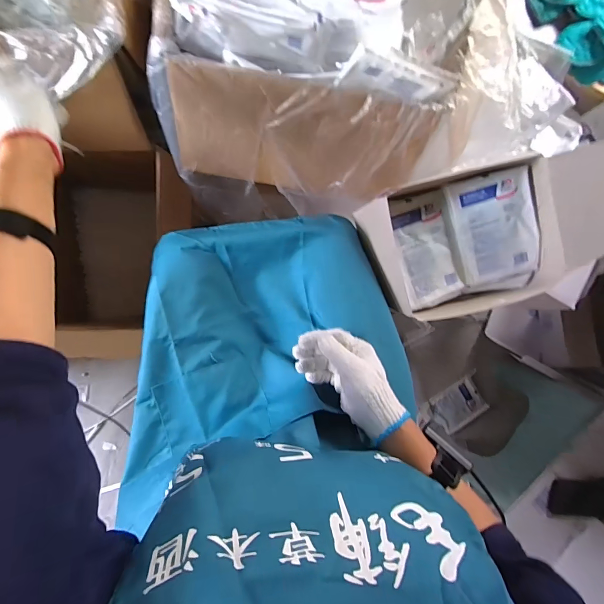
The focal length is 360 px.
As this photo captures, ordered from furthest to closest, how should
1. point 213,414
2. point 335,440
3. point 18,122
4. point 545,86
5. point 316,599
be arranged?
point 545,86 → point 213,414 → point 335,440 → point 18,122 → point 316,599

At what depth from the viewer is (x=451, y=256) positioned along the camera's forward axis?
630 mm

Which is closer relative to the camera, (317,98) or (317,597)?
(317,597)

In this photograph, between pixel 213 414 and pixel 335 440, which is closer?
pixel 335 440

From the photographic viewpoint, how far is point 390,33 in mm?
447

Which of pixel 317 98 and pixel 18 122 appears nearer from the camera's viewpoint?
pixel 18 122

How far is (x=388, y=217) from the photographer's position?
55.0cm

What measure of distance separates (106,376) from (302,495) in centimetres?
94.1

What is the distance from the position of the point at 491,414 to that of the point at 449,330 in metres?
0.299

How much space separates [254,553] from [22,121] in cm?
43.2

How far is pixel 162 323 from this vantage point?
51.5 centimetres

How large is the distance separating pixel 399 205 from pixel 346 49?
0.240 meters

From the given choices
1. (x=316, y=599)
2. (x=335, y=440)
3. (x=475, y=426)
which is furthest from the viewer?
(x=475, y=426)

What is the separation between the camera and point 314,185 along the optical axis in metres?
0.662

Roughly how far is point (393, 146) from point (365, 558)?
21.24 inches

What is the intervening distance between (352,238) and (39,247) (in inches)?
16.23

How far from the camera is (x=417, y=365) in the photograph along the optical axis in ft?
3.727

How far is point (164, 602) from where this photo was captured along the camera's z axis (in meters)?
0.205

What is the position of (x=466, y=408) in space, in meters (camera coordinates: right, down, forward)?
(0.516, 0.336, 1.138)

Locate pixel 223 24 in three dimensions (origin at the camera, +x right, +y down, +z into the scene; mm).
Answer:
(-97, -342, 449)

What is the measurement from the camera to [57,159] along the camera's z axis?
39.1 cm

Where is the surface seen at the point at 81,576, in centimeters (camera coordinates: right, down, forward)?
(-13.6, 17.0, 22.0)

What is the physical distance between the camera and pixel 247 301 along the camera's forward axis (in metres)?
0.583
